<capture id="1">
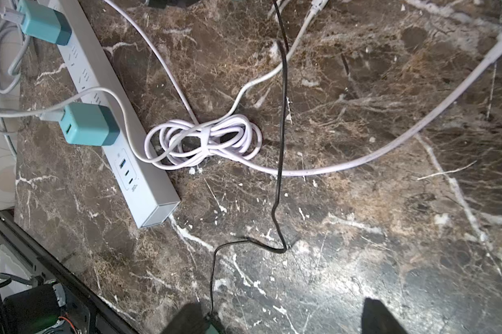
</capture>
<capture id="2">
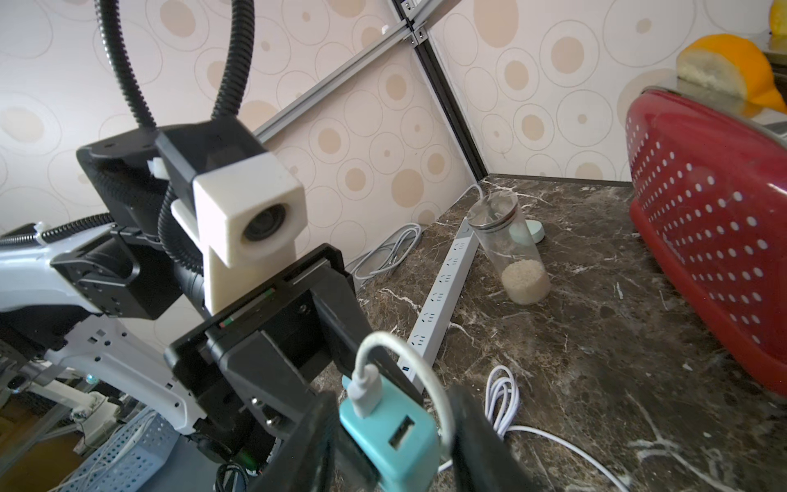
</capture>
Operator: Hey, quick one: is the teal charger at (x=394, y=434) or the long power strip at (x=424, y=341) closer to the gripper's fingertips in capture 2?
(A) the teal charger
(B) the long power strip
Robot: (A)
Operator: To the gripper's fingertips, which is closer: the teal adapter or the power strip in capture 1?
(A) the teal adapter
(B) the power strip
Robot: (B)
